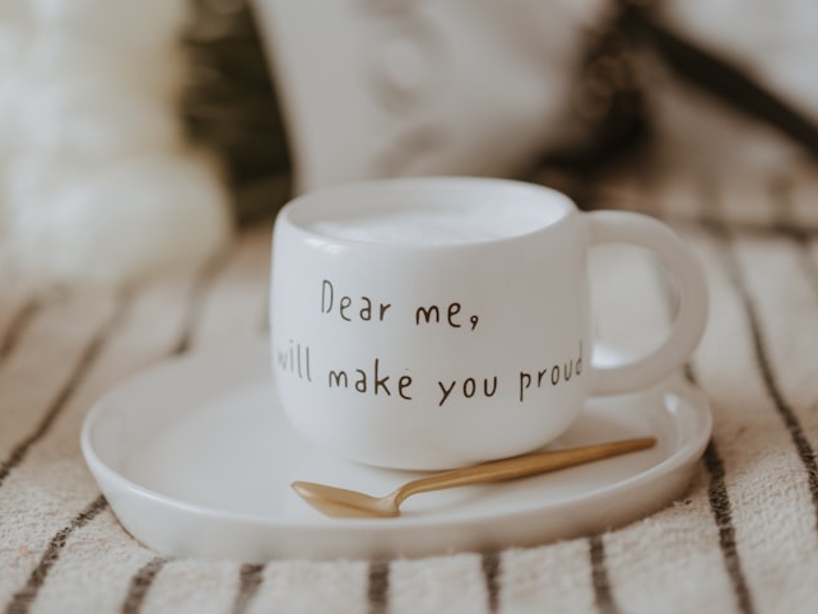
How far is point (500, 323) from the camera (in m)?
0.399
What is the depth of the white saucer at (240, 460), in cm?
41.8
